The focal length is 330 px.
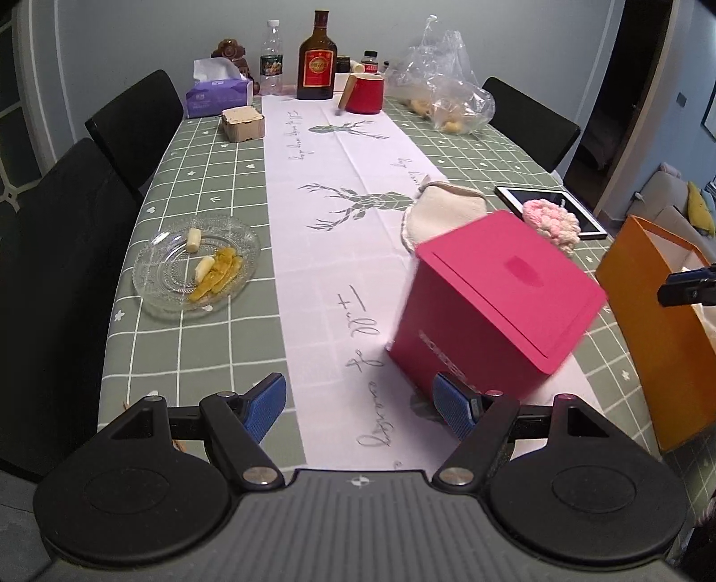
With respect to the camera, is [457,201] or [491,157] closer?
[457,201]

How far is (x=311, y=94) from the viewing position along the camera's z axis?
737mm

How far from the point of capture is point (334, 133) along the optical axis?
599 mm

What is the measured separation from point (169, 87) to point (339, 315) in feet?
2.489

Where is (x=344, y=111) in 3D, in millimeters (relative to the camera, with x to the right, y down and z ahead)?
(-37, -446, 707)

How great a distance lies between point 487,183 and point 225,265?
460mm

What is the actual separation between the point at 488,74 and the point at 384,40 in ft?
1.408

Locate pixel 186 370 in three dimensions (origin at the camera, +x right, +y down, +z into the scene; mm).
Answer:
(-149, 62, 255)

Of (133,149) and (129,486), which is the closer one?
(129,486)

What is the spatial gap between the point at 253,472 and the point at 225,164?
531mm

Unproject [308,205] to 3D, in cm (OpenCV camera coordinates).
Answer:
(-6.8, -12.3, 42.5)

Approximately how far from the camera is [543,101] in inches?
42.69

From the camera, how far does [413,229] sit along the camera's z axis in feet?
1.322

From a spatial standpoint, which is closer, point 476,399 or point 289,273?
point 476,399

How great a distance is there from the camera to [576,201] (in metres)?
0.554

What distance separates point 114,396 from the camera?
0.224 meters

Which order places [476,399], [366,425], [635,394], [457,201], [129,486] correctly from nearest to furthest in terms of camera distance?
[129,486], [476,399], [366,425], [635,394], [457,201]

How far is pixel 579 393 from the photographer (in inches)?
11.07

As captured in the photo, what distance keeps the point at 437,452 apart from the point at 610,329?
299 mm

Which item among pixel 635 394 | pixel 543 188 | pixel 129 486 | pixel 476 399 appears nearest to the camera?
pixel 129 486

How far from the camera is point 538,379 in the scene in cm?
16.3

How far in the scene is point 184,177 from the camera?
17.79 inches

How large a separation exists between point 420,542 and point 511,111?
3.341 ft
